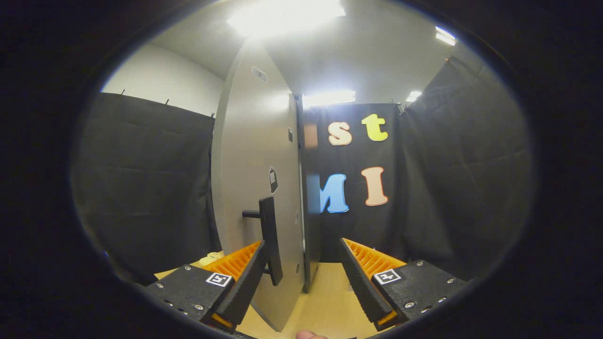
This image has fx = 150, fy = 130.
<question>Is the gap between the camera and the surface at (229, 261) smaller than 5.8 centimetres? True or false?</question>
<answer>false</answer>
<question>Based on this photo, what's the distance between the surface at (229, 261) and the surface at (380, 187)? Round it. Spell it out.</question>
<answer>one hundred two centimetres</answer>
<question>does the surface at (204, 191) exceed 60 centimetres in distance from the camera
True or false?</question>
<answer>true</answer>
